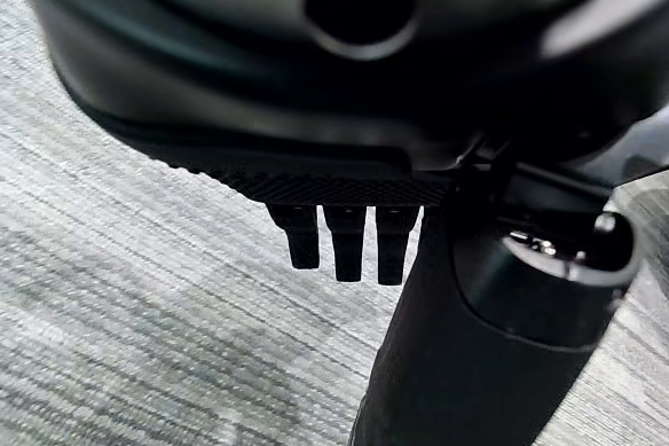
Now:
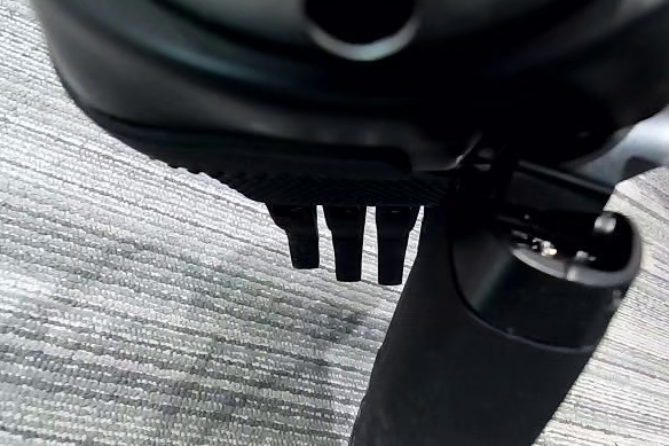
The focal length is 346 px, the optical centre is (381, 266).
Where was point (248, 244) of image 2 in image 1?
[261, 324]
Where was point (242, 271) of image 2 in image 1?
[249, 350]
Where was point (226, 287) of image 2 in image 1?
[231, 364]
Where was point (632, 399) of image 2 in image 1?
out of view
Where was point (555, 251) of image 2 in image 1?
on the gripper
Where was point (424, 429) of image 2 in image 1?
on the gripper
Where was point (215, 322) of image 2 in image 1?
[212, 399]
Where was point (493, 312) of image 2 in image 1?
on the gripper
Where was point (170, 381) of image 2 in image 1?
out of view
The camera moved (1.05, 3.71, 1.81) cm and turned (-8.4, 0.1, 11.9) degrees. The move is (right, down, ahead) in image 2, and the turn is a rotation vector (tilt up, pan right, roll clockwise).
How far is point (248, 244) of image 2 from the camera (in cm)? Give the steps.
Match in image 1: (261, 324)
Lens distortion: small
Corrected for the turn = (261, 324) rotated by (8.4, -0.1, -11.9) degrees = (272, 296)
Disparity in y = 296 - 244 = 52 px
Pixels from centre = 296 - 266 = 30 px
Depth = (focal length * move down - pixels from centre * move ahead) / disparity = (346 * 3.71 - 30 * 1.81) / 52 = (1283.66 - 54.3) / 52 = 1229.36 / 52 = 23.6 cm
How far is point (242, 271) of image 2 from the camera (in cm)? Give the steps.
Match in image 1: (249, 350)
Lens distortion: small
Corrected for the turn = (249, 350) rotated by (8.4, -0.1, -11.9) degrees = (267, 323)
Disparity in y = 323 - 271 = 52 px
Pixels from centre = 323 - 266 = 57 px
Depth = (focal length * move down - pixels from centre * move ahead) / disparity = (346 * 3.71 - 57 * 1.81) / 52 = (1283.66 - 103.17) / 52 = 1180.49 / 52 = 22.7 cm
